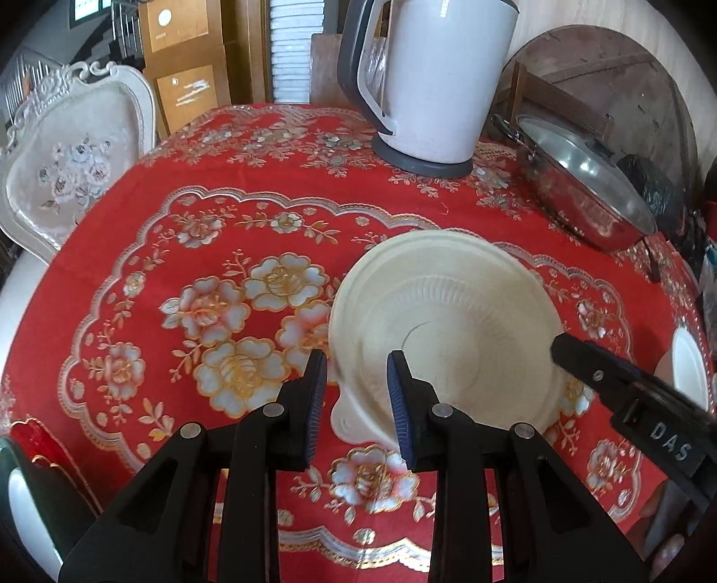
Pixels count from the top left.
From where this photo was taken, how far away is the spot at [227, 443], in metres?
~0.068 m
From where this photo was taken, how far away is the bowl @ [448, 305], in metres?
~0.183 m
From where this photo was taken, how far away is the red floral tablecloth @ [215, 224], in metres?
~0.233 m
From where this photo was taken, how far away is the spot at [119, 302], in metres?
~0.180 m
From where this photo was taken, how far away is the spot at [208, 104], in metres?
~0.689 m
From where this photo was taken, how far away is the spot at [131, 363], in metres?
~0.153 m
